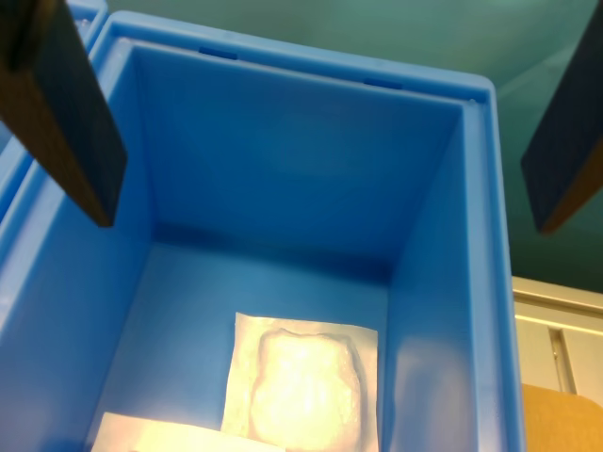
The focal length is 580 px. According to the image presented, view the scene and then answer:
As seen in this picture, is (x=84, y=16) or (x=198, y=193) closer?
(x=84, y=16)

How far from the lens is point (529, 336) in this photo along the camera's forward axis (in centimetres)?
35.3

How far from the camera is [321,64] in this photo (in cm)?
22.4

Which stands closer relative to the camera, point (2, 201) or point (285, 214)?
point (2, 201)

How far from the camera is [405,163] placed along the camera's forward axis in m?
0.26

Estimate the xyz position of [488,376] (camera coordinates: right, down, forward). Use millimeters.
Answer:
(51, 42, 163)

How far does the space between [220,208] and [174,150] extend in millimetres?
45

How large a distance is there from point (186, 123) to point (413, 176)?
4.09 inches

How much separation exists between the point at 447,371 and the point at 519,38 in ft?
0.81

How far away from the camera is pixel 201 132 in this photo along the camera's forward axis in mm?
261

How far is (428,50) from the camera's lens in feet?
1.22

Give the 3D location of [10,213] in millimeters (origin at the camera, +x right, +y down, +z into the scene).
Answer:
(-84, -3, 169)

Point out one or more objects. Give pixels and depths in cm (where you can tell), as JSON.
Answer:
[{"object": "cotton packet", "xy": [180, 436], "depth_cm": 25.9}, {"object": "clear-fronted packet", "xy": [301, 386]}, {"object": "bin", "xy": [284, 160], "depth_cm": 26.9}]

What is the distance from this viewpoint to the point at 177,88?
9.48 inches

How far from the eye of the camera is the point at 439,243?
0.739ft

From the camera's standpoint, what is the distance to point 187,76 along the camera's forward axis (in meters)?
0.23

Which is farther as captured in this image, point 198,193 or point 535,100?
point 535,100

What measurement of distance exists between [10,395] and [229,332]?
0.14 meters
